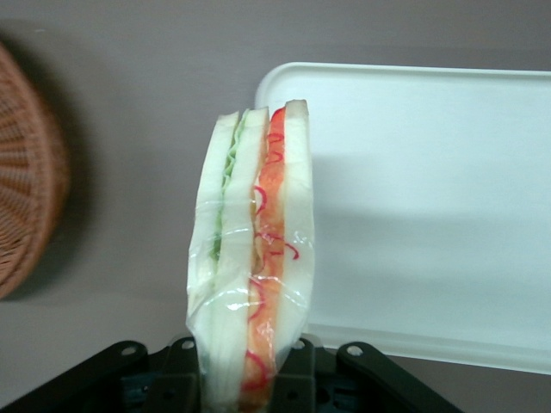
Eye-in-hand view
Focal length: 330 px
Q1. Estimate the true distance between the point at (277, 166) and the point at (318, 68).
A1. about 181mm

Q2. Are the camera and the point at (265, 144) less than 200mm apart? Reply YES or NO.
A2. YES

Q3. i need the depth for the point at (73, 243)
A3. about 353mm

Q4. Which is at a greater distance from the camera, the point at (60, 367) or the point at (516, 213)?
A4. the point at (60, 367)

Q5. Check if the point at (277, 166) is closer to camera than the point at (406, 79). Reply YES or NO.
A5. YES

Q6. Tell me the distance from the camera to the point at (318, 68).
A6. about 291mm

Q7. Estimate the distance that separates the point at (406, 79) and the point at (73, 243).
A7. about 366mm

